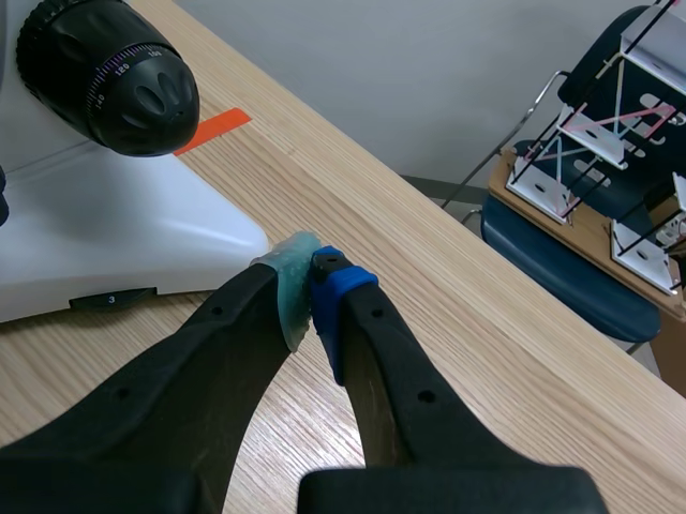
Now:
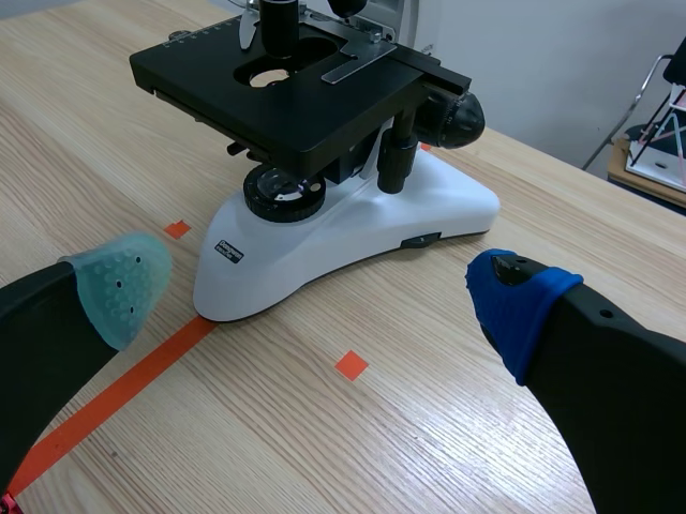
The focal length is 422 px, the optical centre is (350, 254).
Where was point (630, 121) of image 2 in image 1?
[520, 134]
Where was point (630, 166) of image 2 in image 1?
[511, 184]
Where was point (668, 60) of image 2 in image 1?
[564, 77]
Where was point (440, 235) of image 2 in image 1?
[155, 291]
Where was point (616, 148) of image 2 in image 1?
[503, 160]
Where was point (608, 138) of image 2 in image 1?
[497, 148]
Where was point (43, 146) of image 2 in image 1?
out of view
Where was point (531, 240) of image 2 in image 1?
hidden
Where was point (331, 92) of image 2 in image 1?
out of view
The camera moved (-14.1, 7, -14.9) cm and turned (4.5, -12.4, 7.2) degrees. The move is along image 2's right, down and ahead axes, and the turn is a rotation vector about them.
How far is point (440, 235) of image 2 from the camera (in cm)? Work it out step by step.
In image 1: (155, 291)
Lens distortion: small
Without the rotation = (155, 291) rotated by (-4.5, 12.4, -7.2) degrees = (263, 338)
Parallax in x = 263 - 440 = -177 px
Pixels from centre = 263 - 350 = -87 px
Depth = (focal length · move right - pixels from centre · move ahead) / parallax = (422 · (-14.1) - (-87) · (-14.9)) / (-177) = (-5950.2 - 1296.3) / (-177) = -7246.5 / (-177) = 40.9 cm
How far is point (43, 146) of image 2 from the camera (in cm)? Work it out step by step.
In image 1: out of view, so can't triangulate
Estimated depth ≈ 46.7 cm
